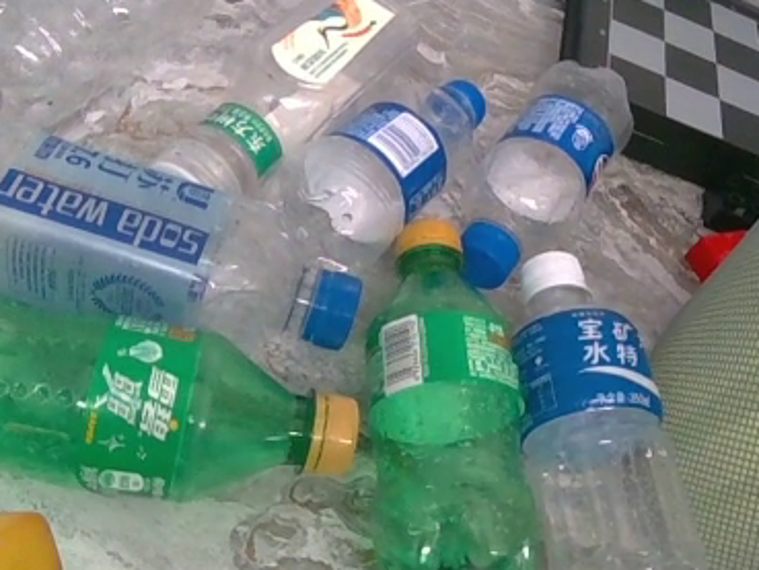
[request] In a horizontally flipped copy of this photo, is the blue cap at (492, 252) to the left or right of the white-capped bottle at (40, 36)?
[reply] left
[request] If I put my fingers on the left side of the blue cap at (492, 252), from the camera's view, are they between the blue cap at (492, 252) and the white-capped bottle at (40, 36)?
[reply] yes
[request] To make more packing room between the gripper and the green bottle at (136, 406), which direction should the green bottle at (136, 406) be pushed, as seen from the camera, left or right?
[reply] left
